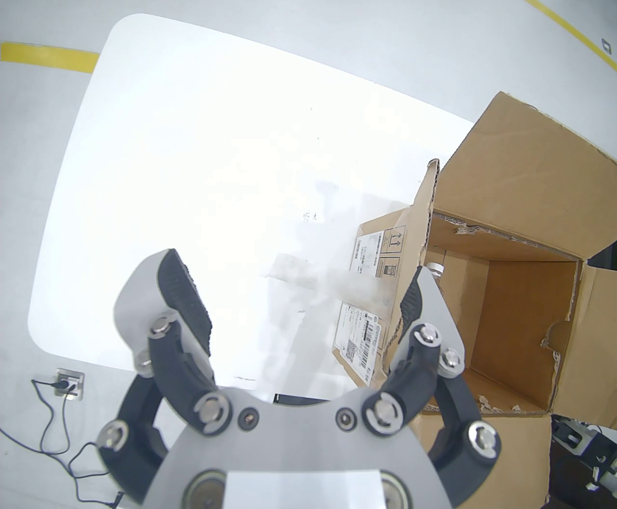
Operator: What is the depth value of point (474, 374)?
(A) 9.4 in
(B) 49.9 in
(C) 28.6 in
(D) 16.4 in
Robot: (D)
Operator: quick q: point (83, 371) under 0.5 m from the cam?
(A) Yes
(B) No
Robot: (B)
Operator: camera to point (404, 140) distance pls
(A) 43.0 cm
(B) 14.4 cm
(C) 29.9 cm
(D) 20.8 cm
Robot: (A)
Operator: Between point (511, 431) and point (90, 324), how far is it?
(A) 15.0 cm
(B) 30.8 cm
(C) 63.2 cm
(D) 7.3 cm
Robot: (C)
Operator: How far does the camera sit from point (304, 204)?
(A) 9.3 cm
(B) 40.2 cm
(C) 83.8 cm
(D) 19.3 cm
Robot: (B)
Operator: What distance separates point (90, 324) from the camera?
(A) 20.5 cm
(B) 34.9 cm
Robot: (B)
